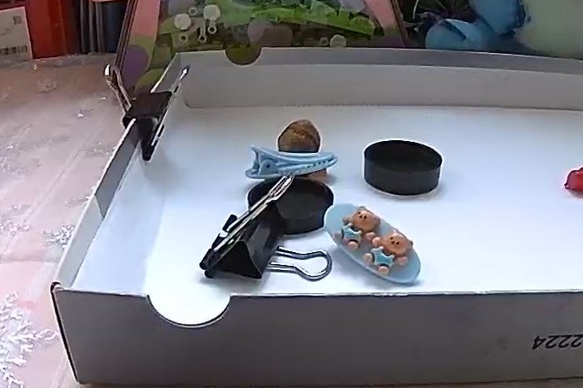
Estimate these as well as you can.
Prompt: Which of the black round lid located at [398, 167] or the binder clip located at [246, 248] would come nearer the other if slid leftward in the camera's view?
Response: The black round lid

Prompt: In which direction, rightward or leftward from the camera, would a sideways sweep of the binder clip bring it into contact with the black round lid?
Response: Rightward

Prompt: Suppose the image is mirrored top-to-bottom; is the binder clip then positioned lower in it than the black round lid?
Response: No

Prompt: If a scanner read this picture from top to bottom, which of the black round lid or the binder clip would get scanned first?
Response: The black round lid

